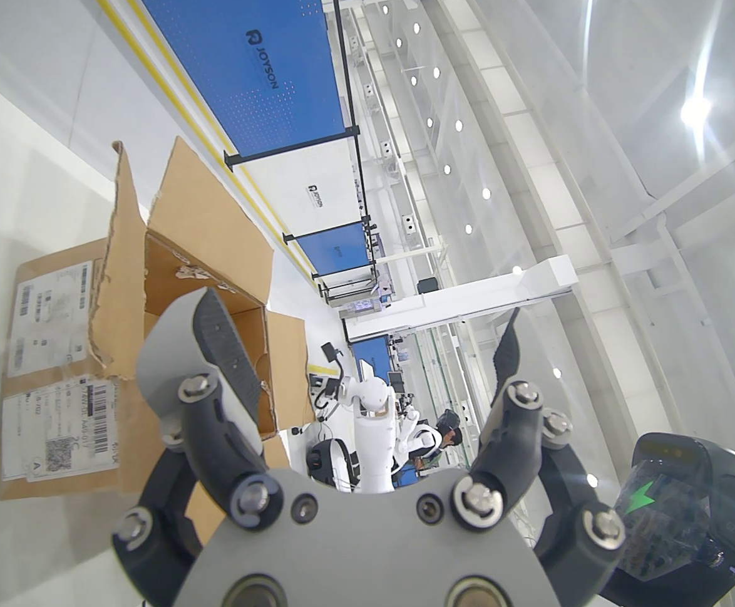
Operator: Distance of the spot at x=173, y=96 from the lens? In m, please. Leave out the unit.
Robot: 1.79
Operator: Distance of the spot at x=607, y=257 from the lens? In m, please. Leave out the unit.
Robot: 4.47
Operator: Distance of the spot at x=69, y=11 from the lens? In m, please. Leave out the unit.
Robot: 1.08
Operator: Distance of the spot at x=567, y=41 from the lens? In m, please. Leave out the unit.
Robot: 4.09
